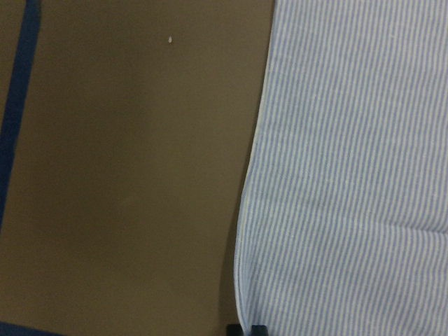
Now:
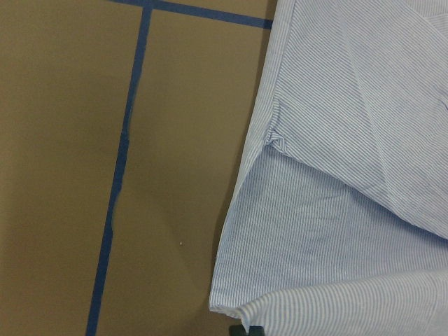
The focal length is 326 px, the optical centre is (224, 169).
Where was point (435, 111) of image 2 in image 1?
out of view
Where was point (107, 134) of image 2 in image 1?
out of view
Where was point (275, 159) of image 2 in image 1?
out of view
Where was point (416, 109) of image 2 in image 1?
out of view
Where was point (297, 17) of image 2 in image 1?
out of view
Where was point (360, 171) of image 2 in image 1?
out of view
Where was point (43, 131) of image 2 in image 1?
out of view
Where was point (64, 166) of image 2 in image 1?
out of view
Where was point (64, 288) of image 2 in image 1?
out of view
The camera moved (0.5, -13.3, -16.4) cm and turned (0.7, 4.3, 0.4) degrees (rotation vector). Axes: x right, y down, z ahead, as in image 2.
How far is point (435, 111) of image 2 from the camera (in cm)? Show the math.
Match in image 1: out of view, so can't triangulate
Depth by eye: about 33.4 cm
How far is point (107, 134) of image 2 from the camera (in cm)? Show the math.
Match in image 1: out of view, so can't triangulate
Depth by eye: about 32.8 cm
